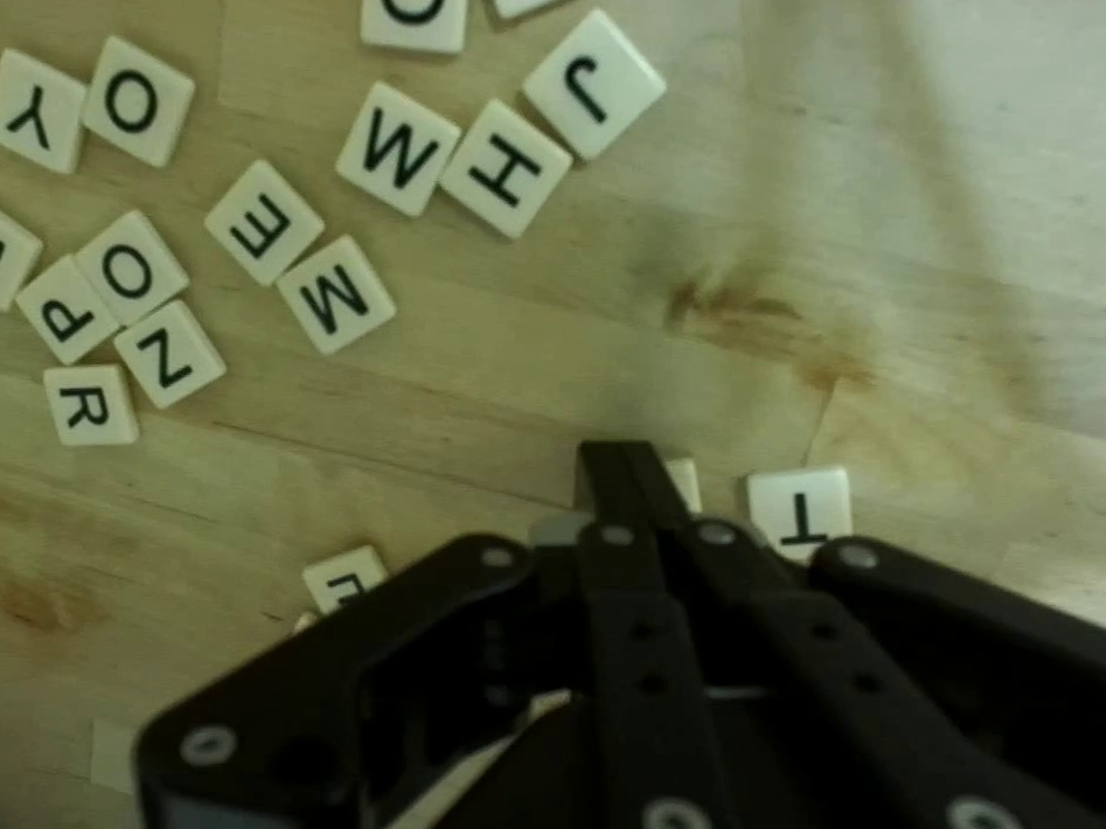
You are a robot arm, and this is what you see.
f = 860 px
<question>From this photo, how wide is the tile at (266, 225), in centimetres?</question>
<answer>1.9 cm</answer>
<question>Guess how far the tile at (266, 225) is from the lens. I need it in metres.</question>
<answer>0.172 m</answer>
